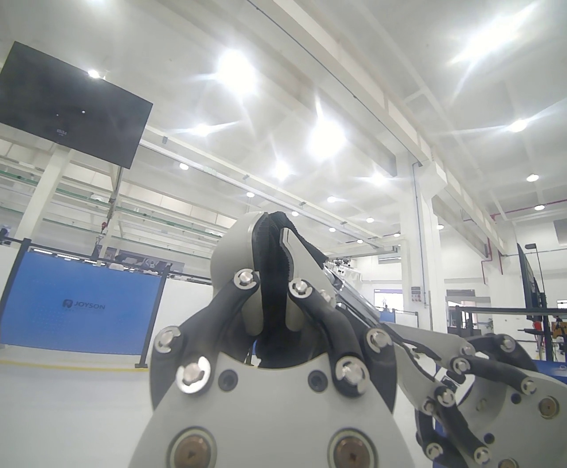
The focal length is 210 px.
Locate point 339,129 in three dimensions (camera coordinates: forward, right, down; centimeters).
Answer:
(473.1, 147.2, -235.6)

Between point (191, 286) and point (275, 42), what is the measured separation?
4.31 metres

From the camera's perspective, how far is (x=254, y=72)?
389.6cm

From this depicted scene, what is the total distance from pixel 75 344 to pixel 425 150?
24.929ft

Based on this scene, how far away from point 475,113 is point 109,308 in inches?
301.76

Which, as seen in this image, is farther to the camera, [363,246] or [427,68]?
[363,246]

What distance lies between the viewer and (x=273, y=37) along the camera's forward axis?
3.48m

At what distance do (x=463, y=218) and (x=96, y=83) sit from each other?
427.67 inches

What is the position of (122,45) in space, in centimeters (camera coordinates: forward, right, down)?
(364.4, -287.9, -353.7)

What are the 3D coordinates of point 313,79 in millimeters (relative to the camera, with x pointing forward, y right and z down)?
(4049, 755, -3034)

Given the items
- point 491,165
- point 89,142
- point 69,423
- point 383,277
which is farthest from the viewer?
point 383,277

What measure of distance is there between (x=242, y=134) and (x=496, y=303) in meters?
11.28

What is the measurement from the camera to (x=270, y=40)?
11.584 ft

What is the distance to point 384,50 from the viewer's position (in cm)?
357.1

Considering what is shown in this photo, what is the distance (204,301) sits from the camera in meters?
3.02

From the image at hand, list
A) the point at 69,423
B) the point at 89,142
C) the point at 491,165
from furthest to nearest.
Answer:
the point at 491,165
the point at 89,142
the point at 69,423

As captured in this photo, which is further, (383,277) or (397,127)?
(383,277)

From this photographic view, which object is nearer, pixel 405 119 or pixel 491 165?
pixel 405 119

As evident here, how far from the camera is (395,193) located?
631.5 cm

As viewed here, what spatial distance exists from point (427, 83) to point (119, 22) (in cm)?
585.6

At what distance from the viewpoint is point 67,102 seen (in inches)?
76.79

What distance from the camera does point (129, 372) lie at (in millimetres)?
2174

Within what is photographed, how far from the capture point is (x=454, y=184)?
6098 mm
